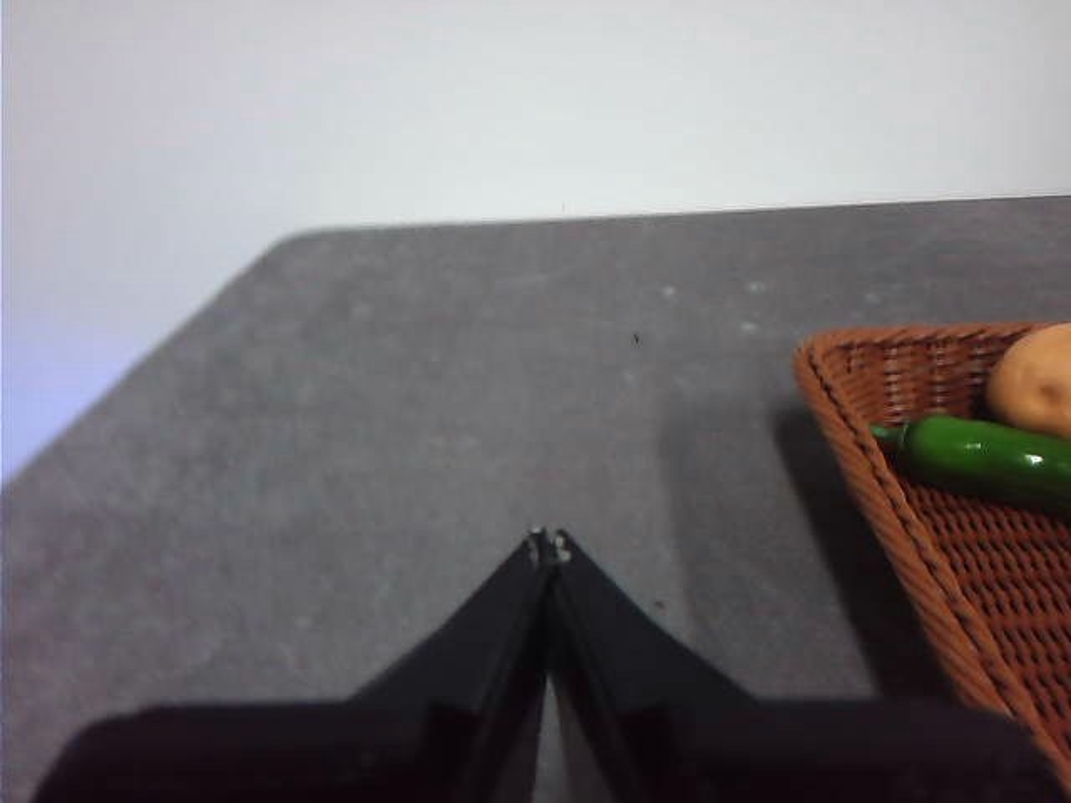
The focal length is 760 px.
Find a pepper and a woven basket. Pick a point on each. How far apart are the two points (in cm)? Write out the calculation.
Pepper: at (964, 455), depth ≈ 32.0 cm
Woven basket: at (983, 569), depth ≈ 29.7 cm
Difference across the image ≈ 4.3 cm
Depth difference = 32.0 - 29.7 = 2.3 cm
Distance = sqrt(difference across the image^2 + depth difference^2) = sqrt(4.3^2 + 2.3^2) = 4.9 cm
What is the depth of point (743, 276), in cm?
60.0
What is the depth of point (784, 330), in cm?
51.5
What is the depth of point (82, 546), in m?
0.36
